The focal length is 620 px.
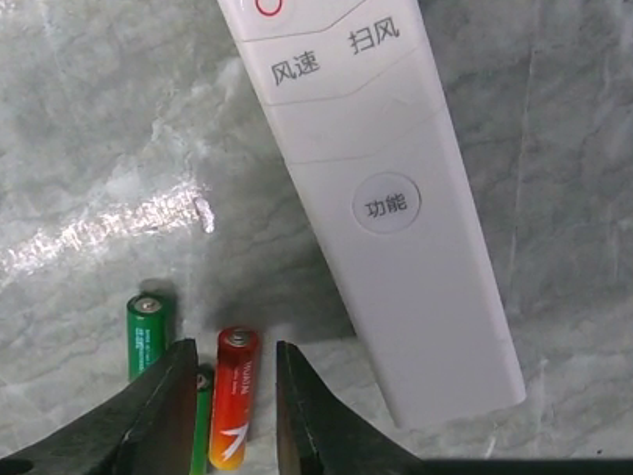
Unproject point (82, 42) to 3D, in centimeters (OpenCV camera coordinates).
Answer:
(-4.8, -4.0, 12.4)

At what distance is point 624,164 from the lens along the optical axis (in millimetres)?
134

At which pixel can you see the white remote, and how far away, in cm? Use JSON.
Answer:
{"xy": [369, 191], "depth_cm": 11.1}

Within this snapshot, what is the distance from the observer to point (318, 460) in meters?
0.077

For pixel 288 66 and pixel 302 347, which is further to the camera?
pixel 302 347

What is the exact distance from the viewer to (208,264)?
0.147 m

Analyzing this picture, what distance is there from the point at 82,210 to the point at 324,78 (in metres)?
0.071

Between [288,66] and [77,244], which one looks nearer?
[288,66]

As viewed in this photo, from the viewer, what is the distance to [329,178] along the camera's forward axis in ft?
0.363

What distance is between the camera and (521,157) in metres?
0.133

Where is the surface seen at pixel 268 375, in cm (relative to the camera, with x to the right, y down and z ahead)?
(-1.3, 3.7, 16.1)

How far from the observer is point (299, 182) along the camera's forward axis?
0.365 ft

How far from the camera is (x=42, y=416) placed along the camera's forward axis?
0.564 feet

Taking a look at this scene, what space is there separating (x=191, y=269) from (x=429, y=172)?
65 millimetres

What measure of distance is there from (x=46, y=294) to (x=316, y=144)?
0.289ft

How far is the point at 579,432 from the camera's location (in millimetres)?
167

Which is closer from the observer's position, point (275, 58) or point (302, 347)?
point (275, 58)
